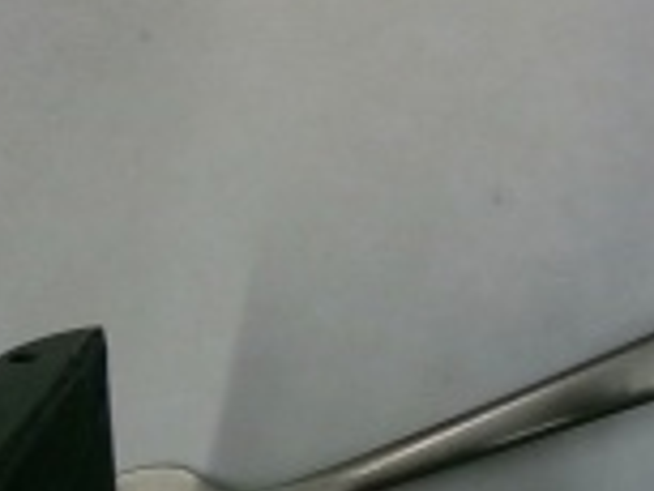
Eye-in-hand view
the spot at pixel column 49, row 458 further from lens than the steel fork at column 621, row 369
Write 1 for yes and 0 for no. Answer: 0
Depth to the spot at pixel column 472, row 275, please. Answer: 12.8 cm
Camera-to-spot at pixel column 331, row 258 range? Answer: 13.0 cm
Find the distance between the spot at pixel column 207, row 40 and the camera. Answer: 13.7 cm
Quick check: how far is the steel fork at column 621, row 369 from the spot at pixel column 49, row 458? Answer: 7.7 cm
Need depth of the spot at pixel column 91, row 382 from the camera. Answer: 9.2 cm
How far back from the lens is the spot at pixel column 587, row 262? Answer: 12.6 cm
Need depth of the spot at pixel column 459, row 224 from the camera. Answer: 12.9 cm
